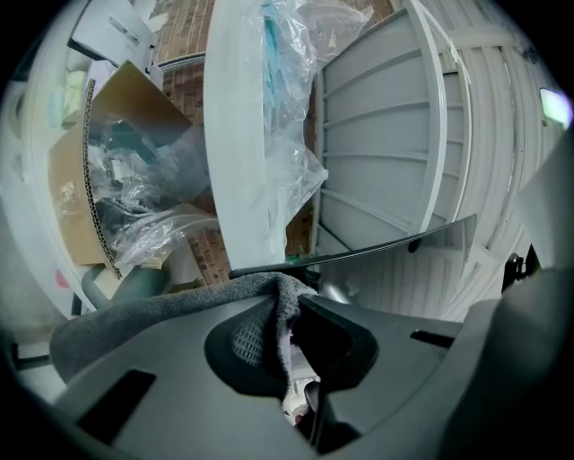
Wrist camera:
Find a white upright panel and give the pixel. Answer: <238, 134>
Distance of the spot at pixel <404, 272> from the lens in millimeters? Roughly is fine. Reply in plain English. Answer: Seen from the camera, the spot at pixel <404, 272> lies at a depth of 146 mm.
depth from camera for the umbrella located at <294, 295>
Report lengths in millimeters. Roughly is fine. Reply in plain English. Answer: The camera can't see the umbrella from here.
